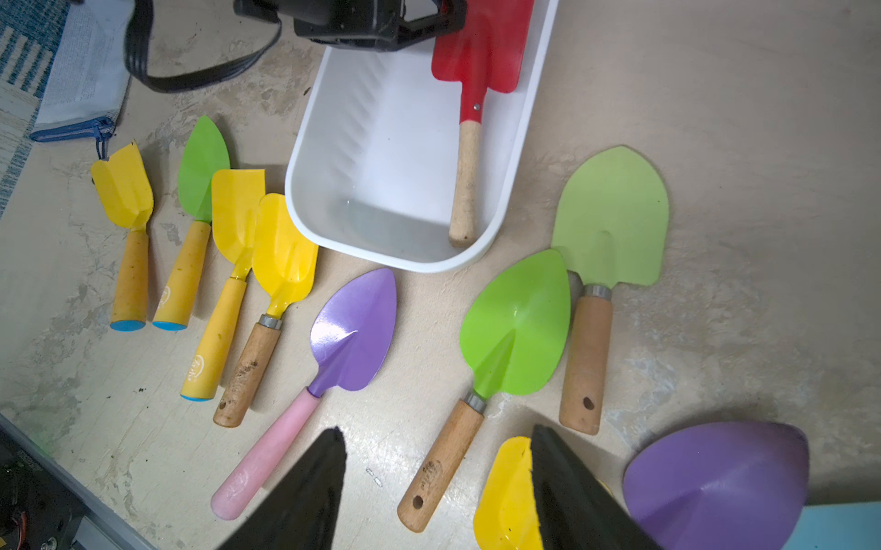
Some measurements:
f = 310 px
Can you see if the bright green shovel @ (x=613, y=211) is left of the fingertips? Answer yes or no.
No
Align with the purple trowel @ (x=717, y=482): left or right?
right
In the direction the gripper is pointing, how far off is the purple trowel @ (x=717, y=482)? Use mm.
Roughly 53mm ahead of the tips.
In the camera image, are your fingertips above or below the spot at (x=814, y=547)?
In the camera image, the fingertips are above the spot at (x=814, y=547).
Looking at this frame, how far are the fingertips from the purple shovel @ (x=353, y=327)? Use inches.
7.3in, roughly.
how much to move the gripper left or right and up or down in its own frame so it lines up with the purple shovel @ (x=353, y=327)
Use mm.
You'd move 72mm to the left and 70mm down.
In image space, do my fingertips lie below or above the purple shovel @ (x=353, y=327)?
The fingertips appear below the purple shovel @ (x=353, y=327) in the photo.
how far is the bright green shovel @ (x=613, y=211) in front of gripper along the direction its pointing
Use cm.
I'd say 16.7cm.
